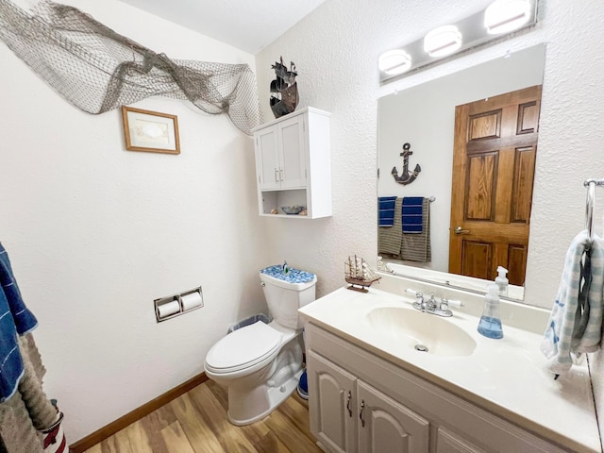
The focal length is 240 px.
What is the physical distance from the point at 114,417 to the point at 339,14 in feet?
8.96

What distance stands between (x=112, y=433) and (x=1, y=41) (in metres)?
2.10

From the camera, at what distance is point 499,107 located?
0.98 m

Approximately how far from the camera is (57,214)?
4.10ft

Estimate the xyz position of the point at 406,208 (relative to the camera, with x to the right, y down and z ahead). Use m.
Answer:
(0.56, -0.10, 1.30)

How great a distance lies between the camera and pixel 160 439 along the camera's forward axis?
1.41m

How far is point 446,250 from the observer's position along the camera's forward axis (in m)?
1.18

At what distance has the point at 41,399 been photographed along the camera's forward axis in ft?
2.92

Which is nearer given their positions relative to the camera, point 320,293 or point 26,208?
point 26,208

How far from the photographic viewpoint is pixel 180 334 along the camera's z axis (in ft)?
5.62

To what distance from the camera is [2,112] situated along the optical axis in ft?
3.61

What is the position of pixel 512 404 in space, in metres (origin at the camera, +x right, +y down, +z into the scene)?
(0.55, 0.47, 0.64)

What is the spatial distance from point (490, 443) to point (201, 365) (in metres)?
1.80

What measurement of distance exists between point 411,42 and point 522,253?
42.4 inches

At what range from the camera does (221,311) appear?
1.90 meters

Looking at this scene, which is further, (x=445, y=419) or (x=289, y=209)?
(x=289, y=209)

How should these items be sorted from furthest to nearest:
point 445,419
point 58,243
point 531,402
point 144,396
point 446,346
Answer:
point 144,396
point 58,243
point 446,346
point 445,419
point 531,402

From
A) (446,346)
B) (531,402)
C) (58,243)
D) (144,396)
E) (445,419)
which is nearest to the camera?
(531,402)

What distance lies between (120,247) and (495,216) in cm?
194

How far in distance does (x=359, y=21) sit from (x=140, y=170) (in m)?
1.52

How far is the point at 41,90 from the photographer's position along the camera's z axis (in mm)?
1185

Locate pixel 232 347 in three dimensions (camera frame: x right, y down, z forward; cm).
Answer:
(-43, 74, 149)

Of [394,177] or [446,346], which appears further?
[394,177]
